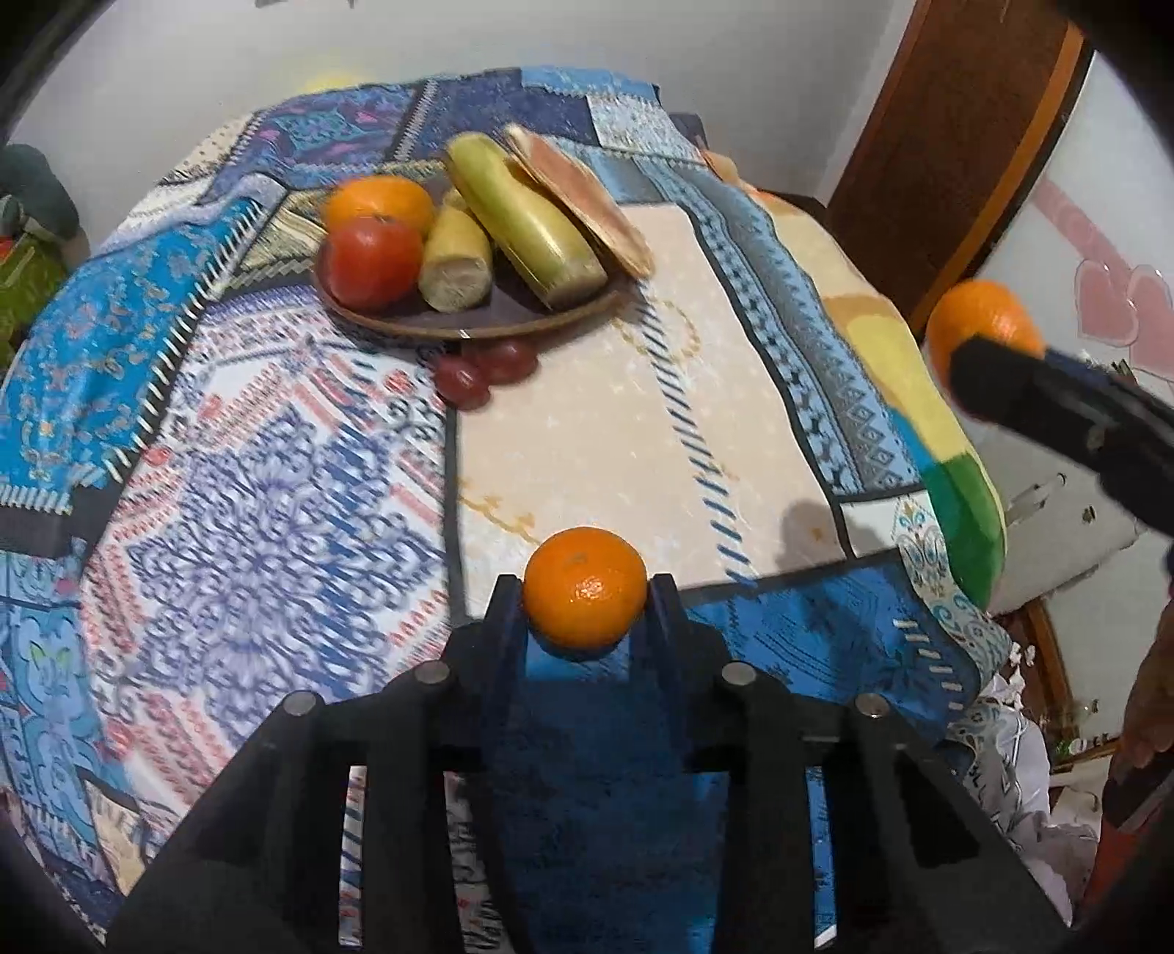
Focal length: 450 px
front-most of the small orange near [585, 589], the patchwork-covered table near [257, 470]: small orange
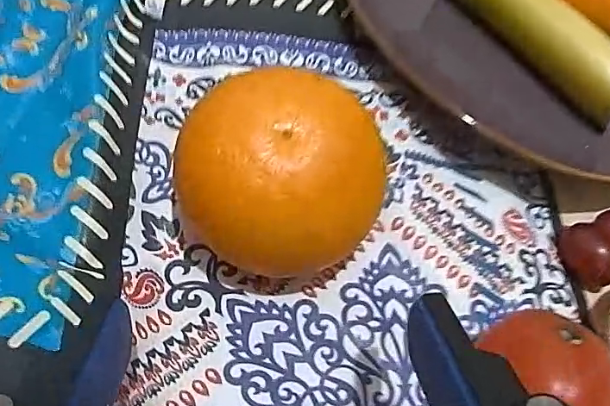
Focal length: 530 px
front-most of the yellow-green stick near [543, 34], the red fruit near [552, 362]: red fruit
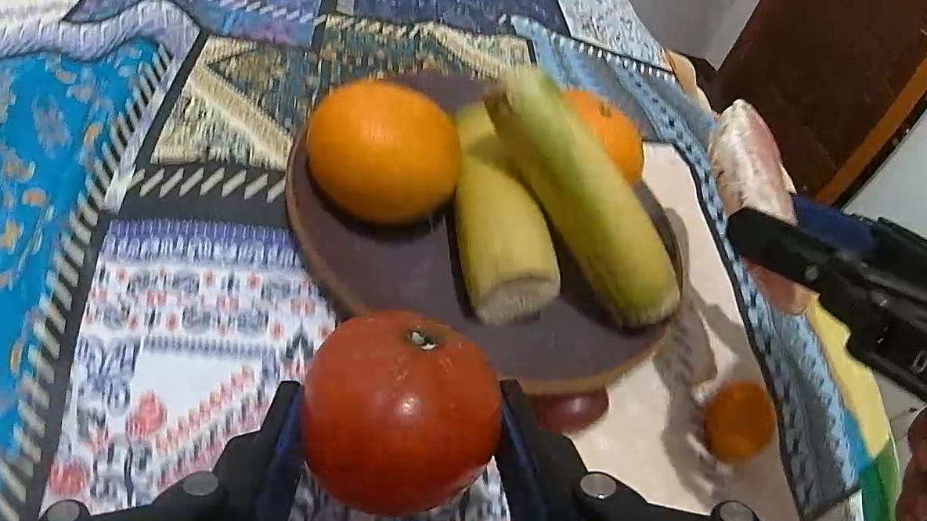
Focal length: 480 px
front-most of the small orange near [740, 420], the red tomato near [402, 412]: red tomato
